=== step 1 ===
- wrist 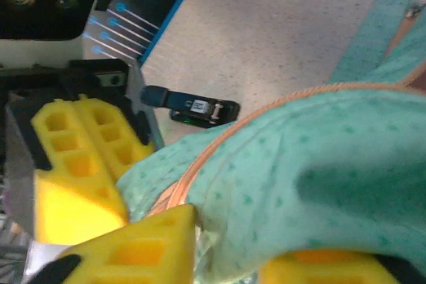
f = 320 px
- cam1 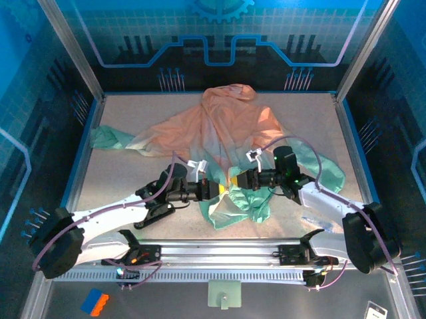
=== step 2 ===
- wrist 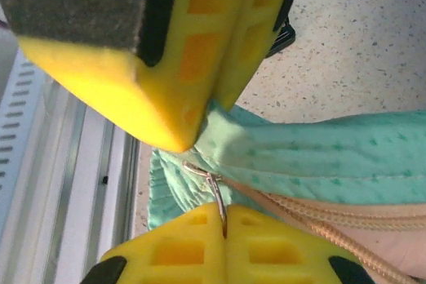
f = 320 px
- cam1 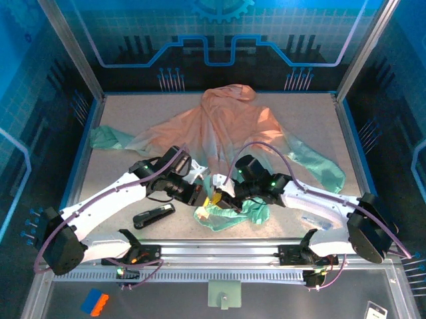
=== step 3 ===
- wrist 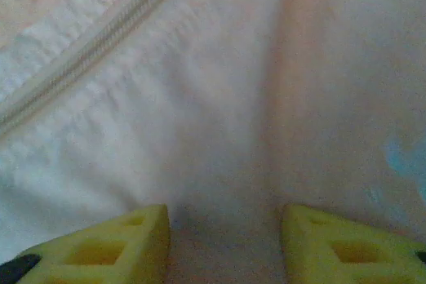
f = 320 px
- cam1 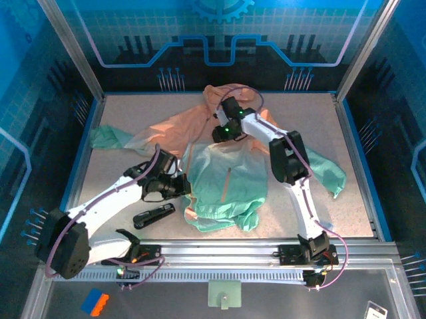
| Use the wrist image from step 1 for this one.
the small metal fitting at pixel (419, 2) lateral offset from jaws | 14 cm to the right |
